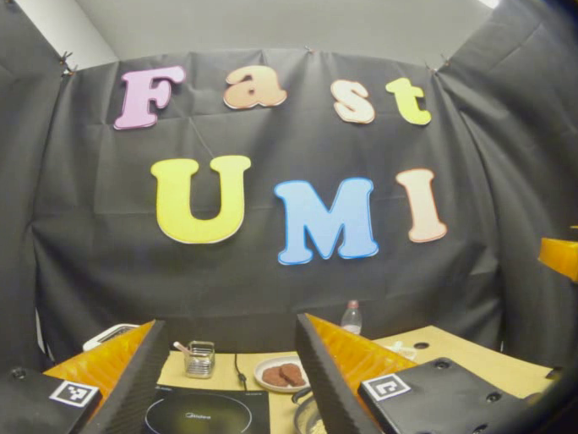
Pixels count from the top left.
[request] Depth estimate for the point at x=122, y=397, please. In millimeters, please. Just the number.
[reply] 58
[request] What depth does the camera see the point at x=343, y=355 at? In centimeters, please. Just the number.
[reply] 10.3
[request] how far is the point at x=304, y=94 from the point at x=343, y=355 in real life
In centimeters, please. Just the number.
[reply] 120.6
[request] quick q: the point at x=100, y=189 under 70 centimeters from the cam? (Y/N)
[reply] N
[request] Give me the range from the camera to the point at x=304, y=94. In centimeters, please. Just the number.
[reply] 109.7
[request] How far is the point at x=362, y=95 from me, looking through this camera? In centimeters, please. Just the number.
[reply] 115.2
